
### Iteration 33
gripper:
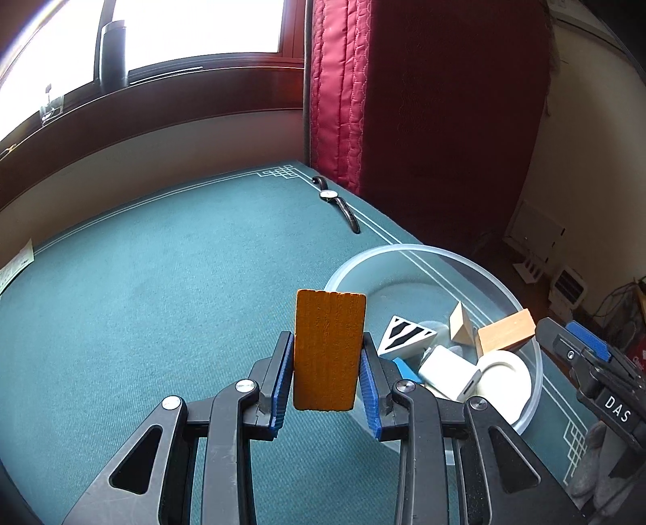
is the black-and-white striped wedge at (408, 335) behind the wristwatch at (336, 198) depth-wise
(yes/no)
No


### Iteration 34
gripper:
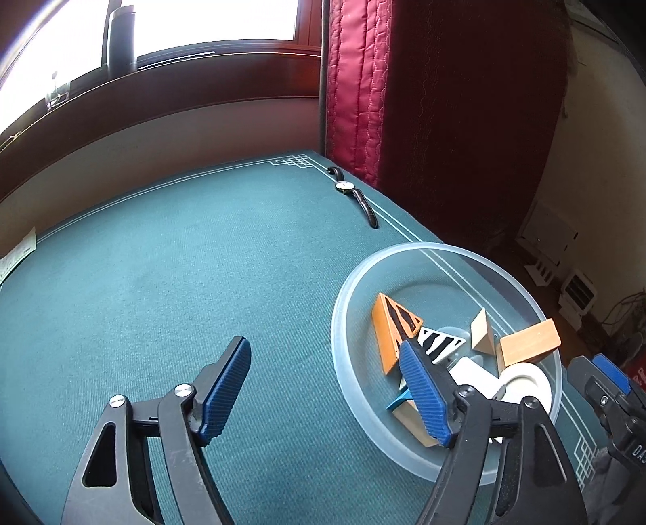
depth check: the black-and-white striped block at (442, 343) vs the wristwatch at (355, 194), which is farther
wristwatch

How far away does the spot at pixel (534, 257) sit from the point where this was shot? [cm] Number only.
141.5

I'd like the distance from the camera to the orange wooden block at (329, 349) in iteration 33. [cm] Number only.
10.3

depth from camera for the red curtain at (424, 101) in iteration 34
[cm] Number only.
31.9

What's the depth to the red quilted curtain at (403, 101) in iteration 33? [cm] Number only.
34.4

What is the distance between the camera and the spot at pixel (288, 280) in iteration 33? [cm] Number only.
26.0

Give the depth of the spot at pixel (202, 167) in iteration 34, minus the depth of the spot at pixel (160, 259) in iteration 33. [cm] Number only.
18.2

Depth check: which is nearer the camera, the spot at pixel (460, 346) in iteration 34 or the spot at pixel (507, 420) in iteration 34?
spot at pixel (507, 420) in iteration 34

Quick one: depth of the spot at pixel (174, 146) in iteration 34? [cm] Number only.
38.7

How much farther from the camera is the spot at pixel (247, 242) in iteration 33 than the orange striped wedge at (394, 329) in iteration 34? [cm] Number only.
13.0

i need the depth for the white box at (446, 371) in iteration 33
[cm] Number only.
15.9

